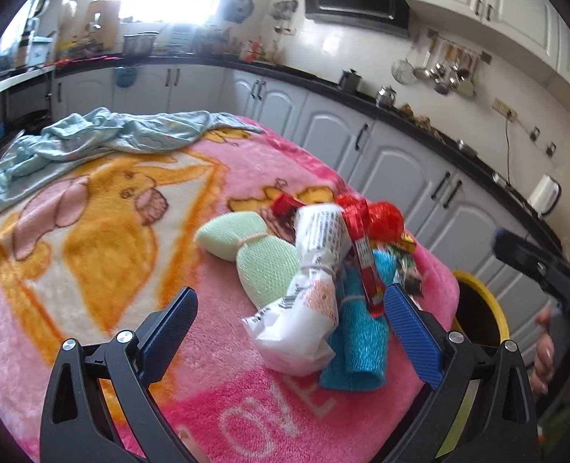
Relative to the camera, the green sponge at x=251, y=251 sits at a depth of 22 cm.
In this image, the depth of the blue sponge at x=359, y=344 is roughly 17 cm.
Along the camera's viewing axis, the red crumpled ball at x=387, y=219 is 29 cm out.
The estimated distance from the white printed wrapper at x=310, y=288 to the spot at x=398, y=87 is 152 cm.
